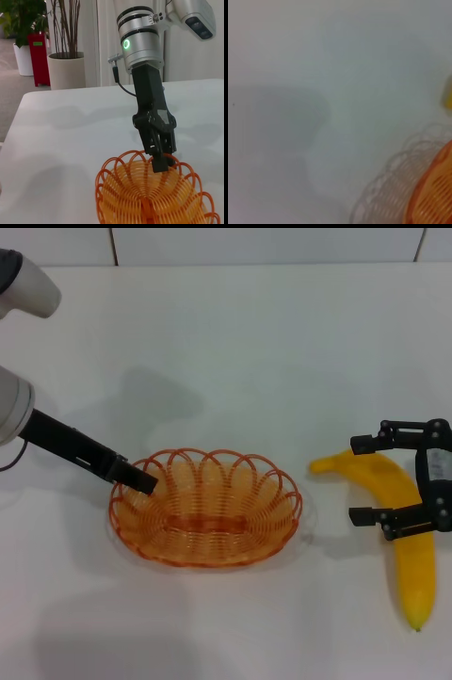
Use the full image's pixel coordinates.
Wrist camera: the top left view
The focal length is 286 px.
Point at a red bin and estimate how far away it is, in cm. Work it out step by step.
Location: (39, 55)
Endpoints: (36, 32), (40, 85)
Size in the image = sqrt((40 - 36)^2 + (85 - 32)^2) = 53 px
Real size ≈ 55.4 cm
Distance from the camera = focal length * real size / size in the image = 286 * 55.4 / 53 = 299.0 cm
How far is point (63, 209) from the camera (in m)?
0.358
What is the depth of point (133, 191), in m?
0.368
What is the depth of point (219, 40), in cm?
95.3
